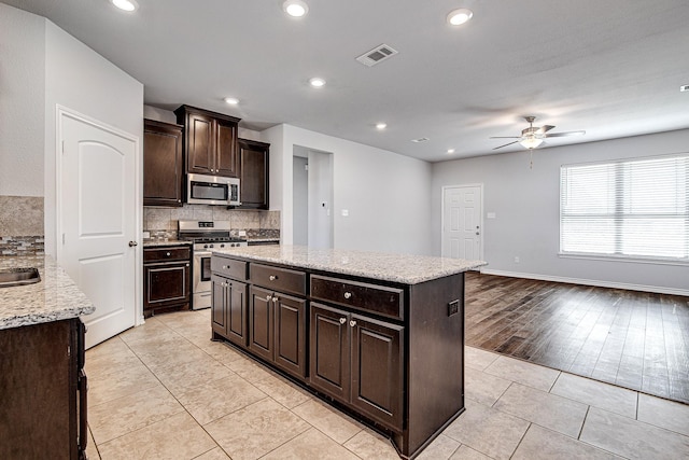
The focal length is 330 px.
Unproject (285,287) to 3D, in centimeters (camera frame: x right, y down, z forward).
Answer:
(-41, 40, 228)

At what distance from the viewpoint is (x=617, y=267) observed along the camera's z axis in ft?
19.2

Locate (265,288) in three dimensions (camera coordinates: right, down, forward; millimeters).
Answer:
(-595, 437, 2473)

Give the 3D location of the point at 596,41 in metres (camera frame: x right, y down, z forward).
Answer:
(2.07, -1.55, 2.70)

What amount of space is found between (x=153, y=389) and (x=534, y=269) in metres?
6.90

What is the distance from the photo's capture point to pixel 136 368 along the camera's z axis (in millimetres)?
2566

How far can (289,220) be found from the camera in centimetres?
510

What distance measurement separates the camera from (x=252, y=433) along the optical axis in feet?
5.94

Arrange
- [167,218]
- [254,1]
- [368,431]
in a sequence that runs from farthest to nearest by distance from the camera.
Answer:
[167,218]
[254,1]
[368,431]

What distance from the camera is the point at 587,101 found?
4.04 meters

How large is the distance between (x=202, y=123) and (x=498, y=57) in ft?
11.8

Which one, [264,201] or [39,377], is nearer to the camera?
[39,377]

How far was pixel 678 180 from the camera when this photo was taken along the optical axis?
533 cm

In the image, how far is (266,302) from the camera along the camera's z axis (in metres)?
2.46

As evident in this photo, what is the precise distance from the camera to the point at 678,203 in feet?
17.6

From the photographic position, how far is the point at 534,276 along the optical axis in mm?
6754

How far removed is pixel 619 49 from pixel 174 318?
17.1ft

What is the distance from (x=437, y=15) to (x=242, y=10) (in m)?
1.41

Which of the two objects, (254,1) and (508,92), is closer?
(254,1)

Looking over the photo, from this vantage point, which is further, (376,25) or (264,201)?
(264,201)

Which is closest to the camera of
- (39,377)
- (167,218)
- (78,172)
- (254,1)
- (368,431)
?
(39,377)

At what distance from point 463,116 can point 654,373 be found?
3.53 metres

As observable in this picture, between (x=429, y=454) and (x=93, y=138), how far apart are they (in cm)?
360
